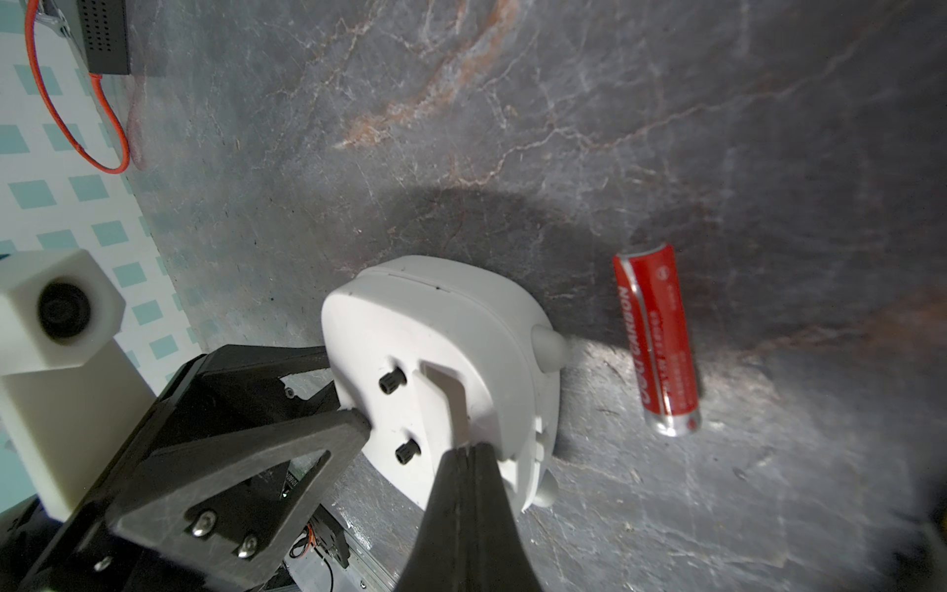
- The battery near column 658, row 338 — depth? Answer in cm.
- ~8.2 cm
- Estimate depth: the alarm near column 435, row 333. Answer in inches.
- ~3.8 in
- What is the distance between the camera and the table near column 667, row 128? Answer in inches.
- ~3.0 in
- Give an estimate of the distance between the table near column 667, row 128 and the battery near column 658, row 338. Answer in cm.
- ~4.7 cm
